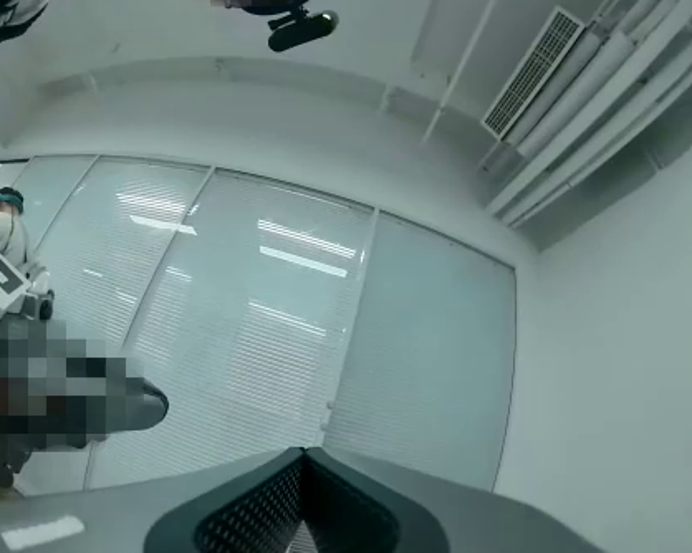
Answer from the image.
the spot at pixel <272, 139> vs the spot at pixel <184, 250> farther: The spot at pixel <272, 139>.
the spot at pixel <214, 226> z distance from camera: 1.3 m.
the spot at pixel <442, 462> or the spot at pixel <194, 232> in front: The spot at pixel <442, 462>.
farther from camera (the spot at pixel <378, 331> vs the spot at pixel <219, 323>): The spot at pixel <378, 331>.
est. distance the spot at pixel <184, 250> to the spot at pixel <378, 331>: 1.1 m.
